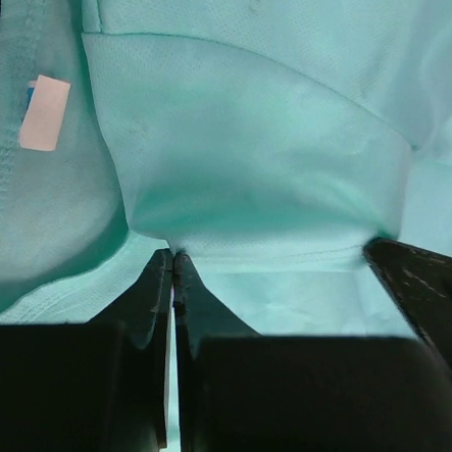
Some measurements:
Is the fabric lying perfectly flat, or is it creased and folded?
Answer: Creased and folded
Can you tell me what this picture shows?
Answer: A close-up of teal fabric with stitched seams and a small pale tag, with dark gripper fingers at the bottom pinching its edge and another dark gripper part at the right.
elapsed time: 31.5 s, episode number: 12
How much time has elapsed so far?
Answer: The elapsed time is 31.5 s.
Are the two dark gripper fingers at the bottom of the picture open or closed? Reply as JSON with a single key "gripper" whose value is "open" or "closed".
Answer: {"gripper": "closed"}
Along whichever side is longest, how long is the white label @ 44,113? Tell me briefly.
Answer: 0.03 metres.
